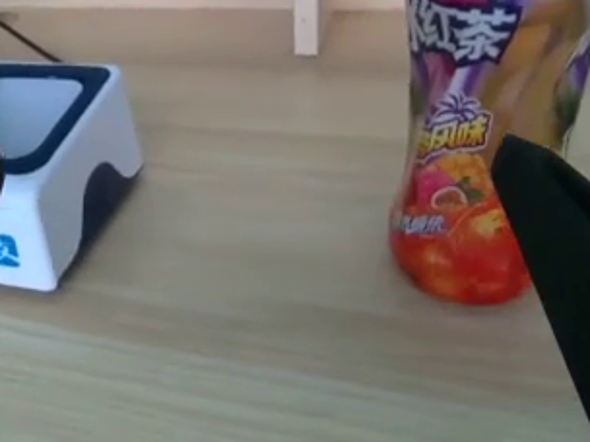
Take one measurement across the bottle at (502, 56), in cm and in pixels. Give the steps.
Physical size ≈ 6.0 cm
Opposite edges: (410, 35), (586, 76)
Size in pixels = sqrt((586 - 410)^2 + (76 - 35)^2) = 181 px
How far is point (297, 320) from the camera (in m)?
0.277
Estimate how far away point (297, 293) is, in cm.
28.9
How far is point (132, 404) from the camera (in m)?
0.255
